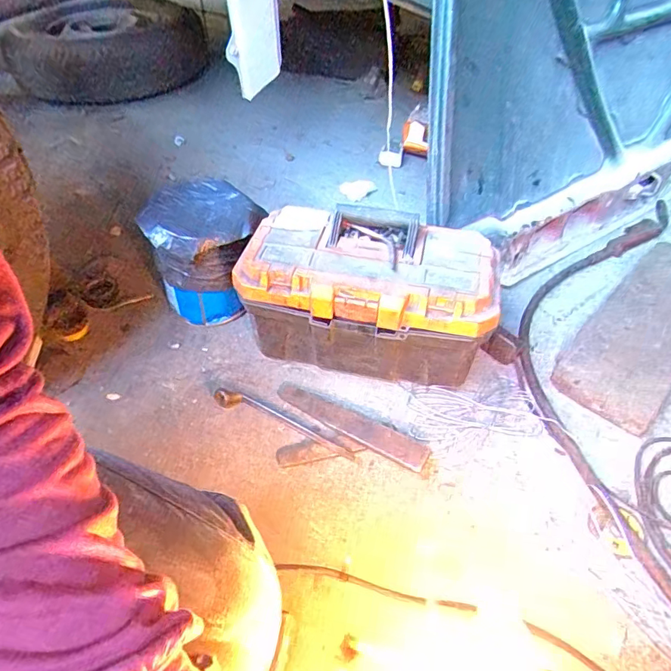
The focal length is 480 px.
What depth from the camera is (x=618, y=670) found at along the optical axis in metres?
0.525

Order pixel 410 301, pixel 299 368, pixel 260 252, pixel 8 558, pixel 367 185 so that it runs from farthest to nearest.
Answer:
pixel 367 185 > pixel 299 368 > pixel 260 252 > pixel 410 301 > pixel 8 558

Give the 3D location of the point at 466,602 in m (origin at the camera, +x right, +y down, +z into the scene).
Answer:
(0.157, 0.319, 0.570)

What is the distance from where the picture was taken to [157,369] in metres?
0.825

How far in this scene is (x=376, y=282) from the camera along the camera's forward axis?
67.0 cm

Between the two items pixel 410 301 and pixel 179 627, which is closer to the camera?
pixel 179 627

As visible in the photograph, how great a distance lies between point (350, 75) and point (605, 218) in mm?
1062

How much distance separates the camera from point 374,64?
5.186 ft

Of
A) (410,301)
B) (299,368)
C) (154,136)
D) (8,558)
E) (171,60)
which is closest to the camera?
(8,558)

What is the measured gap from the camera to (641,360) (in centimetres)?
78.9

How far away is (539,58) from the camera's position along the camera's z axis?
0.808 meters

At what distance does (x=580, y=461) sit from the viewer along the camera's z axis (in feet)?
2.283

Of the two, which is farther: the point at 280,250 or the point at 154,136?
the point at 154,136

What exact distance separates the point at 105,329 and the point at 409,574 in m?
0.675

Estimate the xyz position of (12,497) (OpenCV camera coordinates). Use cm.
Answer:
(-15.3, 7.7, 22.7)

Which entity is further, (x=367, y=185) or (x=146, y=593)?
(x=367, y=185)

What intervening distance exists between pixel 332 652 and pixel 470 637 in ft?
0.517

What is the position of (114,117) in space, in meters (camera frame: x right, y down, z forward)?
(-0.717, -0.709, 1.553)

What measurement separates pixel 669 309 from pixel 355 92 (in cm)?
121.2

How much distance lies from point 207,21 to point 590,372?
1.718 m

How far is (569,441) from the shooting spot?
28.10 inches

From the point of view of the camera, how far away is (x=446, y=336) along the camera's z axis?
672 mm

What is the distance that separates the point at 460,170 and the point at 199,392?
0.590m
